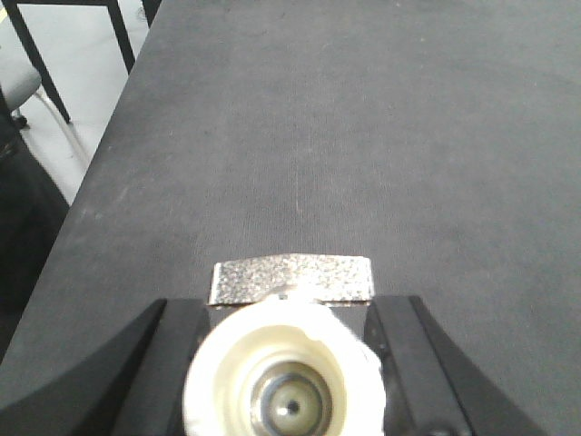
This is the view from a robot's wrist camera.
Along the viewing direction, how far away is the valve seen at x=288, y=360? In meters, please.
0.101 meters
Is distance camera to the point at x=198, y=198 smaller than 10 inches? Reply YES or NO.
NO
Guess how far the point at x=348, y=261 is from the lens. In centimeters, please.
12.4 centimeters
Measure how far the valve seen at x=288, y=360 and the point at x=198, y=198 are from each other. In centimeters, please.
36.7 centimeters
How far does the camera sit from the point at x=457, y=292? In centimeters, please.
37.0 centimeters
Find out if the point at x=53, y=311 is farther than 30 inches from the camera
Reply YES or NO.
NO
